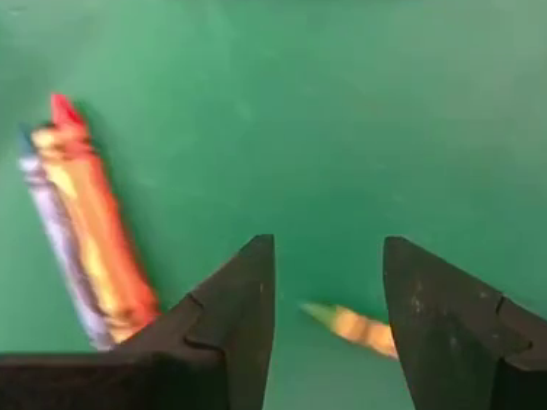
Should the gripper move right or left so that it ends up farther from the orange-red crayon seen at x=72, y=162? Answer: right
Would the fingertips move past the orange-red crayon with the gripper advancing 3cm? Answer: no
